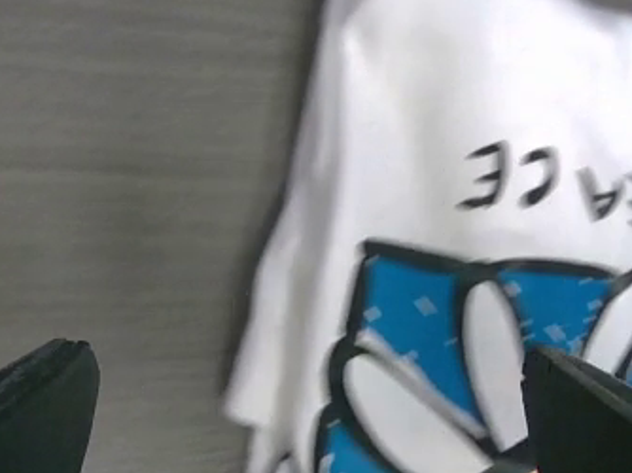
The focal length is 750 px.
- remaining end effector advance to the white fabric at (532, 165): 131 millimeters
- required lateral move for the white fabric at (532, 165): right
